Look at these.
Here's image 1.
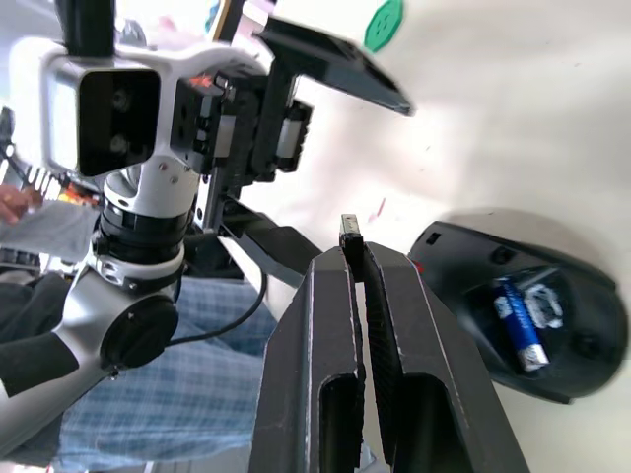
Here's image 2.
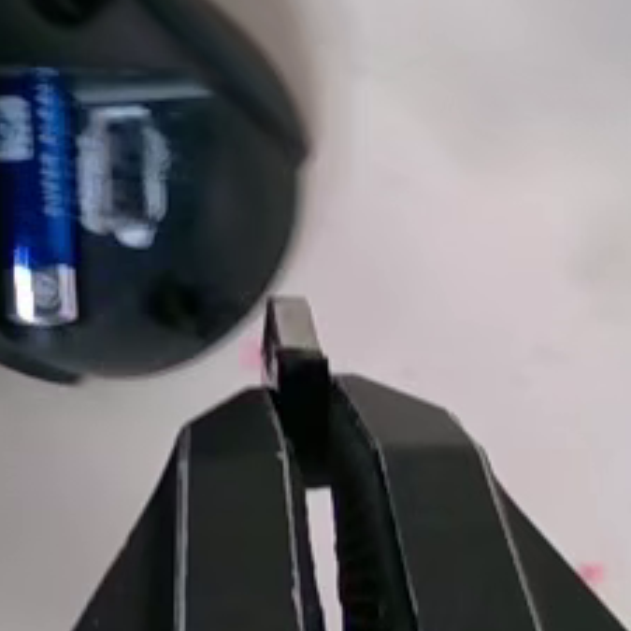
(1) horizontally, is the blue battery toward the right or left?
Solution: left
